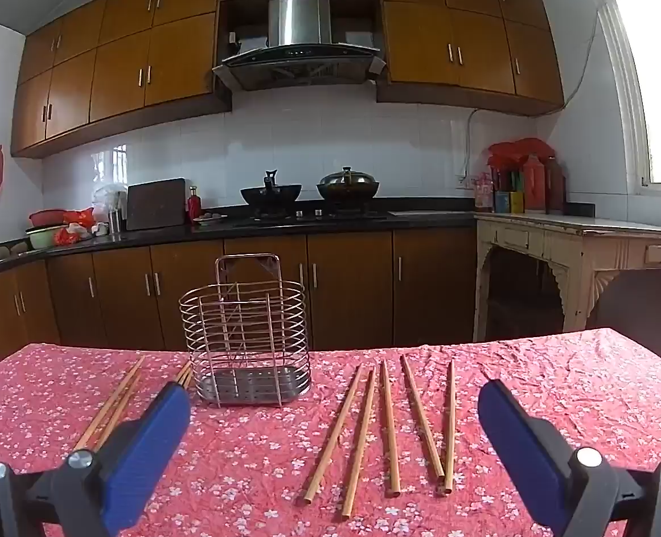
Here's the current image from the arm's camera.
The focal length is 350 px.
depth margin the surface at column 219, row 193 over the surface at column 522, row 532	1.9 metres
estimated 3D distance, the surface at column 522, row 532 to the surface at column 219, row 193	2.1 metres
the surface at column 336, row 152-the surface at column 533, row 360 closer to camera	the surface at column 533, row 360
the surface at column 209, row 99 distance to camera	1.7 metres
the surface at column 326, row 190 depth	1.7 metres
the surface at column 520, row 187 depth	1.9 metres
